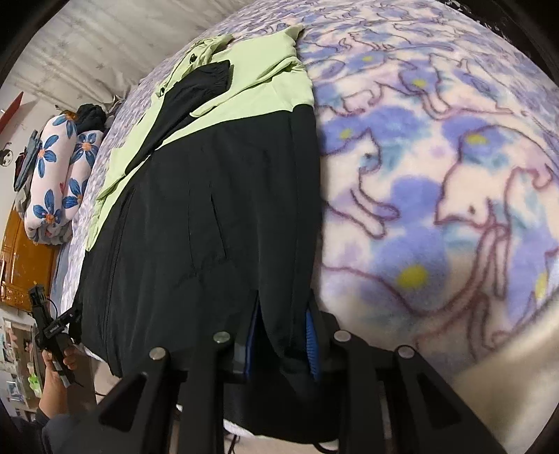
**Question:** What distance is pixel (462, 279) from the camera at?
**Answer:** 7.3 cm

**Question:** What distance is pixel (222, 279) from the camera at?
**Answer:** 14.1 cm

**Question:** What distance is the jacket near (210, 210) from the camera at?
**Answer:** 16.1 cm

**Question:** What distance is pixel (355, 147) from the camera at?
**Answer:** 13.0 cm

**Question:** What distance is pixel (134, 138) from the camera at?
**Answer:** 41.1 cm

**Question:** What distance is pixel (264, 117) from the camera at?
**Answer:** 17.3 cm

